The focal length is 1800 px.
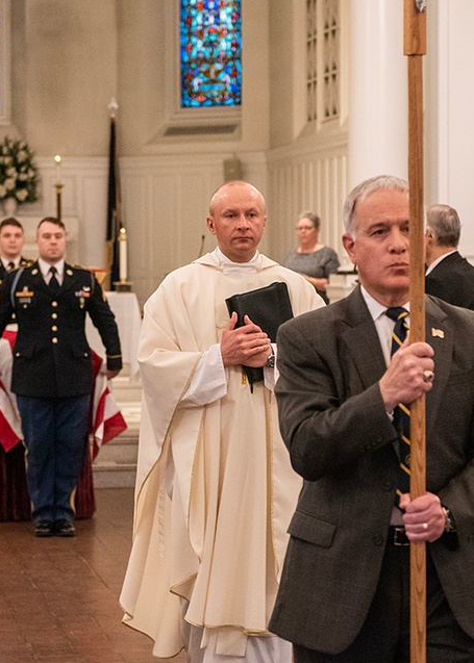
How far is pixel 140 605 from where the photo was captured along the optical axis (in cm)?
600

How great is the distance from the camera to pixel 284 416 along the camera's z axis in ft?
12.4

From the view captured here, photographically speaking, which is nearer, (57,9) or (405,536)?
(405,536)

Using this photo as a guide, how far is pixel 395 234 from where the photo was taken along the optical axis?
371 centimetres

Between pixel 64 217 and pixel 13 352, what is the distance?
800 cm

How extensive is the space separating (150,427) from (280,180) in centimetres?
1130

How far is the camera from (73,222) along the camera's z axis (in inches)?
721

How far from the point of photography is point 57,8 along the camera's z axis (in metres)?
18.7

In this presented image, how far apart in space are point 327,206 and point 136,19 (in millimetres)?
4455

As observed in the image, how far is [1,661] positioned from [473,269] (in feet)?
7.81

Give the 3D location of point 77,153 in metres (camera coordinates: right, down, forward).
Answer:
(-1.65, -1.84, 18.71)

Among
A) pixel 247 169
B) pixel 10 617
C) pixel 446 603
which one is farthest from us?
pixel 247 169

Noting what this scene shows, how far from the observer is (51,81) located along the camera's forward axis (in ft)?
61.4

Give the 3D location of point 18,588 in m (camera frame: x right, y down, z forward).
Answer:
(-1.06, 1.24, 8.66)

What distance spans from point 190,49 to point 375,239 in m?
15.0

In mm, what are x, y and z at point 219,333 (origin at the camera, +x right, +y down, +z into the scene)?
(-57, 7, 5756)

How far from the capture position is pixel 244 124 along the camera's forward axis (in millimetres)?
17662

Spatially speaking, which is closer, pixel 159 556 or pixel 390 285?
pixel 390 285

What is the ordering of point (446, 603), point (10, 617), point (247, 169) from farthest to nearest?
1. point (247, 169)
2. point (10, 617)
3. point (446, 603)

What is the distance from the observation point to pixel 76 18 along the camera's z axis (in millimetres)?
18768

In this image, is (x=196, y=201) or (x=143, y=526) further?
(x=196, y=201)

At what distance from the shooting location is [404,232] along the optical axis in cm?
373

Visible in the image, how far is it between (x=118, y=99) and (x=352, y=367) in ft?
50.3
